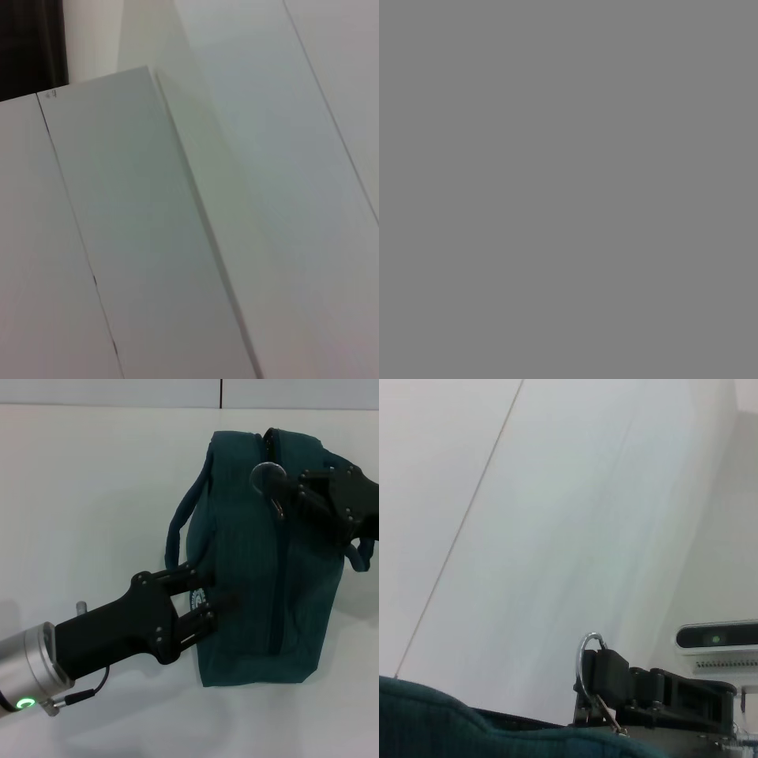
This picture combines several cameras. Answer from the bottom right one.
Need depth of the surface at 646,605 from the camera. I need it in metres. 1.386 metres from the camera.
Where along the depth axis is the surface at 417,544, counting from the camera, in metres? Roughly 0.611 metres.
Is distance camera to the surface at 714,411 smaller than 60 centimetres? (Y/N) N.
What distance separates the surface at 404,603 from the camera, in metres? That's 0.622 metres.
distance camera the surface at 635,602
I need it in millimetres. It's about 1303 millimetres away.
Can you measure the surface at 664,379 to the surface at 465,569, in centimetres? Just about 59.7 centimetres.
